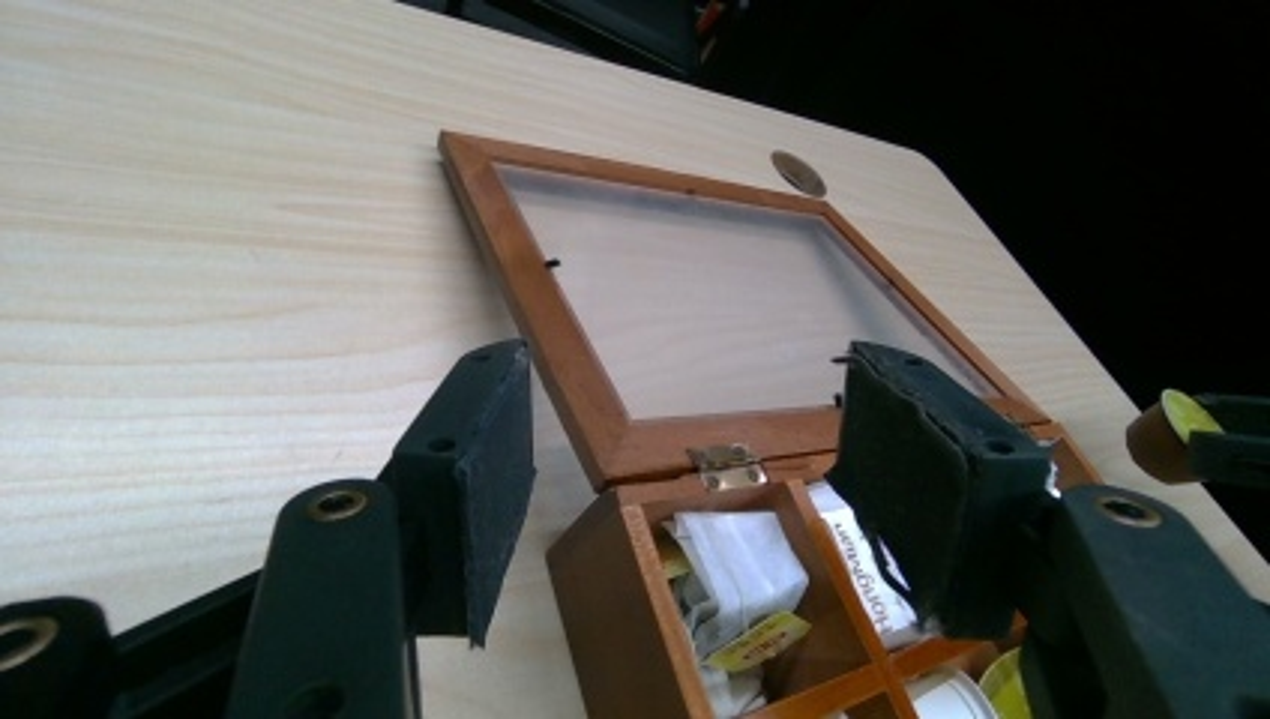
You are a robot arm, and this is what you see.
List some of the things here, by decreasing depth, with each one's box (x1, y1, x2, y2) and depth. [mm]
wooden tea box: [437, 132, 1096, 719], 308 mm
white tea bag: [671, 512, 809, 659], 184 mm

